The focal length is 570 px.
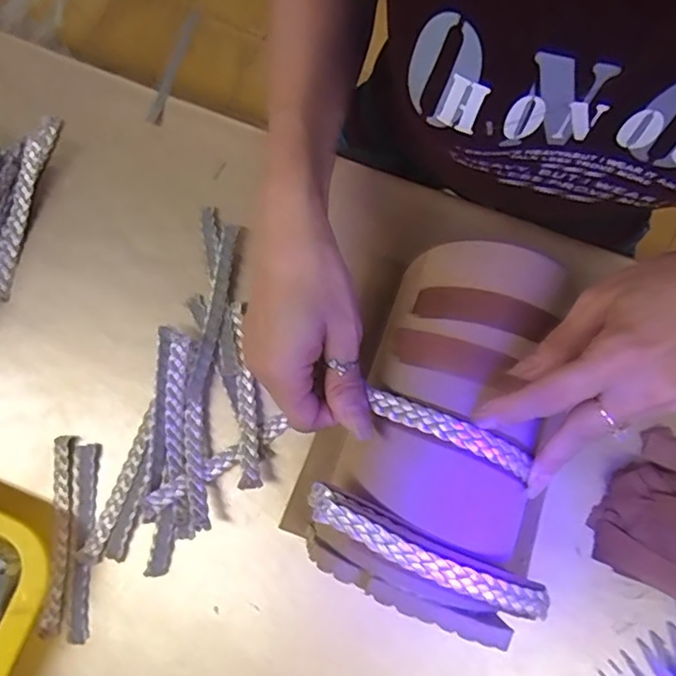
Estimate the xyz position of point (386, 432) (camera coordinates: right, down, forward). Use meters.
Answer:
(0.027, 0.052, 0.315)

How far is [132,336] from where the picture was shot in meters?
0.435

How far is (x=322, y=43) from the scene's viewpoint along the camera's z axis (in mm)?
350

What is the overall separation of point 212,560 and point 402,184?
31.1 centimetres

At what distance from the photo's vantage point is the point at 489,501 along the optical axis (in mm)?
310

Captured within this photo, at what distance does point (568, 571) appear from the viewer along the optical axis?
0.378 metres

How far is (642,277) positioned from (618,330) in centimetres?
3.7

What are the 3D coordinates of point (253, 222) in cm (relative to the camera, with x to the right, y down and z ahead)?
(-6.6, -9.0, 44.9)

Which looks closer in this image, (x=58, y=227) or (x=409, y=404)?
(x=409, y=404)

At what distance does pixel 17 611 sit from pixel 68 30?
1.291 meters

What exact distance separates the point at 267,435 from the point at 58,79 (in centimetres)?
35.5

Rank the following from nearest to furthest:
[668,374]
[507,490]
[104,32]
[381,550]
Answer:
[668,374] < [381,550] < [507,490] < [104,32]

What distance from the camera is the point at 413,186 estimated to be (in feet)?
1.460

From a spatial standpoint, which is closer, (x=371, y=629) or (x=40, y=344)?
(x=371, y=629)

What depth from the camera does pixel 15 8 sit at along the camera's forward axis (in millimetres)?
1229

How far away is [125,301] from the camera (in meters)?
0.441

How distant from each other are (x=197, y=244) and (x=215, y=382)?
110 mm

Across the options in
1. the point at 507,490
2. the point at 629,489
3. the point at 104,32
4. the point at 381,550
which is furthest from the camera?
the point at 104,32

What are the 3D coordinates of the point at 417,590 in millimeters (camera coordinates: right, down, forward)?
(39, 123, 279)

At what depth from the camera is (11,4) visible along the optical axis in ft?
3.999

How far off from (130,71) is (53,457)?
1.170 meters

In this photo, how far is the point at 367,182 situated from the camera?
44.1 centimetres
